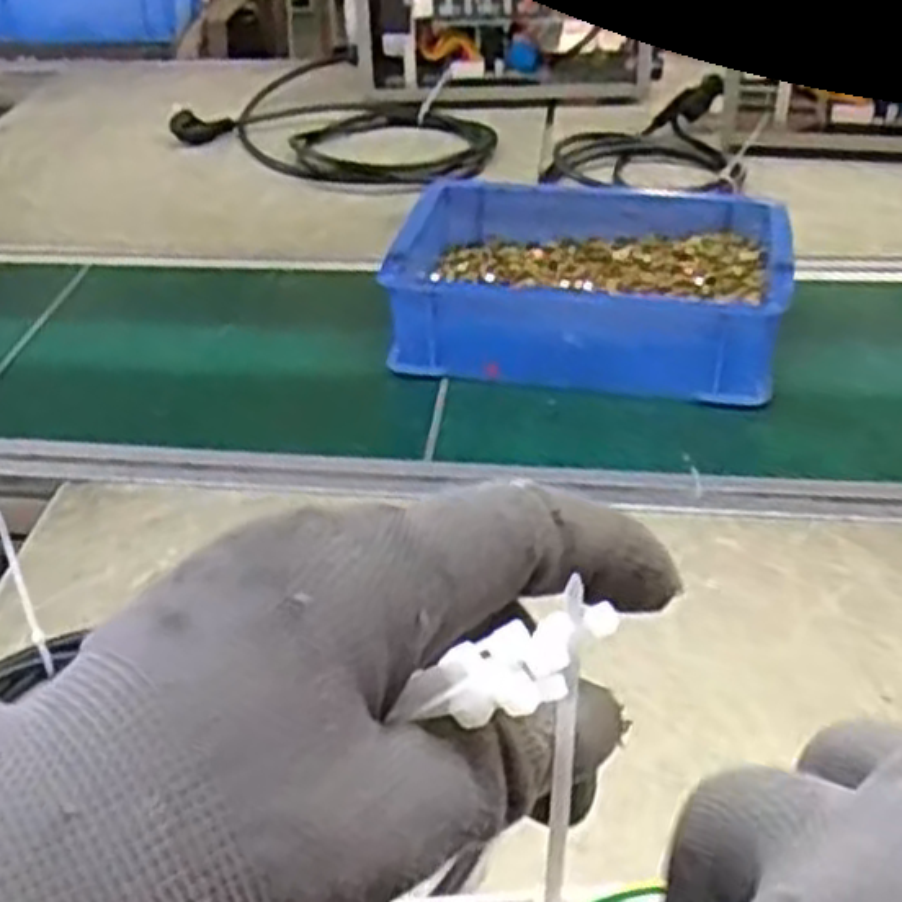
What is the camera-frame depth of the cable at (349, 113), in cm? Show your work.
Edge pixels: (169, 117), (496, 145)
Physical size across the line of sight ≈ 38.6 cm
Size in the image = √((496 − 169)² + (145 − 117)²) = 328 px
Focal length ≈ 1150 px
Distance = focal length × physical size / size in the image = 1150 × 38.6 / 328 = 135.3 cm
